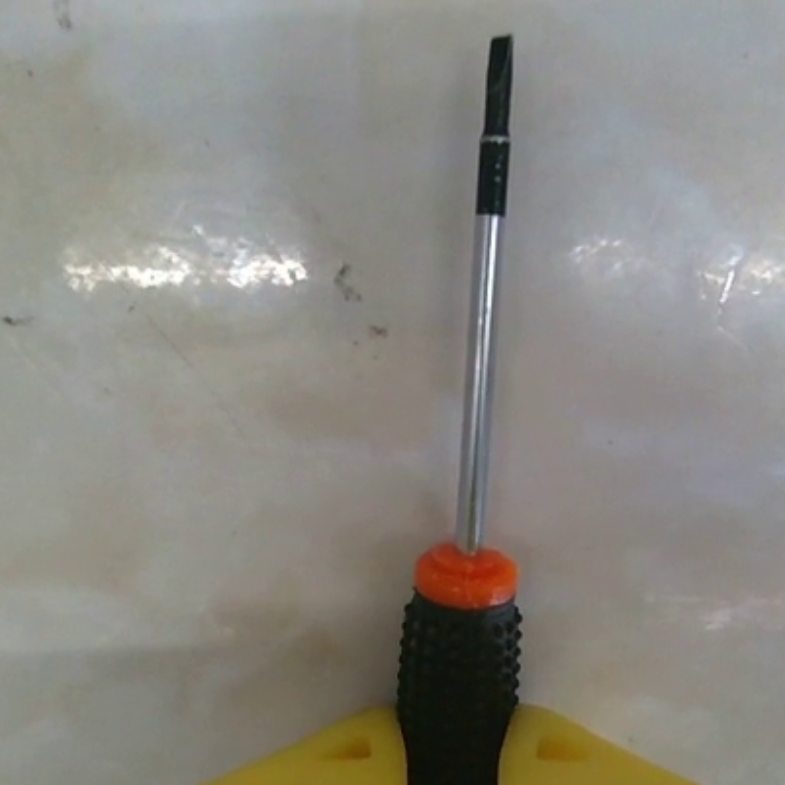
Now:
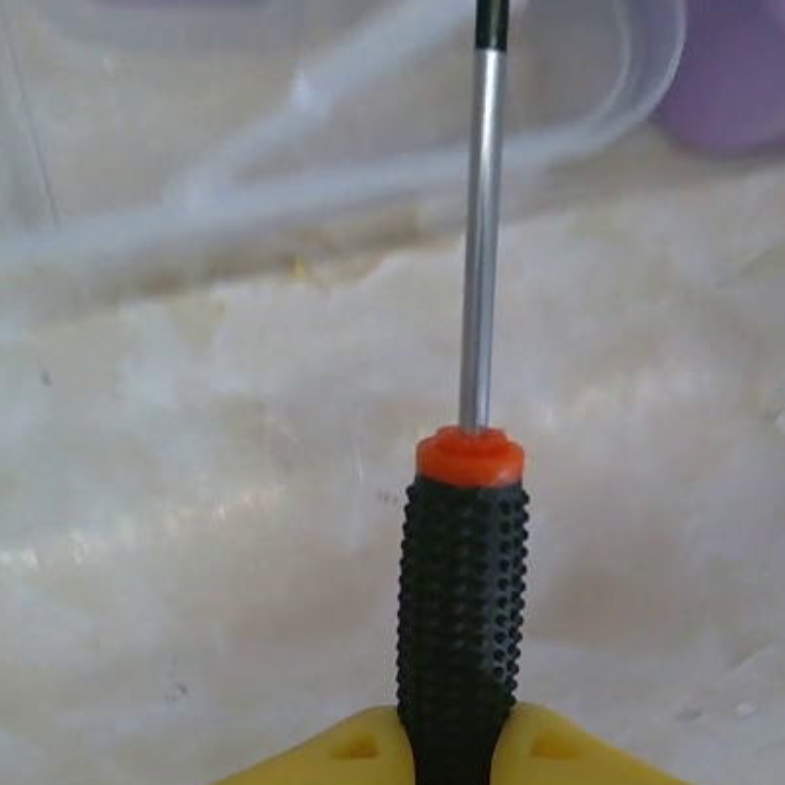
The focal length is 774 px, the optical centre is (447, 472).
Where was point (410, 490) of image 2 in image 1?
moved
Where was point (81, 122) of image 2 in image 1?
out of view
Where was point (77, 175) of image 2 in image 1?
out of view
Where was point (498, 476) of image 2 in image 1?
moved
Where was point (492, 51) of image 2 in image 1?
moved
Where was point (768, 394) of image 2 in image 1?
out of view
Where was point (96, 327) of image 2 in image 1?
out of view
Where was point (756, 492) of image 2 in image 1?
out of view
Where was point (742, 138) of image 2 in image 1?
out of view
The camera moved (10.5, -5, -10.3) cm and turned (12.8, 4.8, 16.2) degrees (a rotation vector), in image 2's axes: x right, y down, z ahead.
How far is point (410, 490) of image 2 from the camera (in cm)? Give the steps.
Same point in image 1: it moved, so can't triangulate
Depth ≈ 8.4 cm
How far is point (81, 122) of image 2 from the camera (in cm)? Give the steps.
Same point in image 1: out of view, so can't triangulate
Depth ≈ 18.7 cm
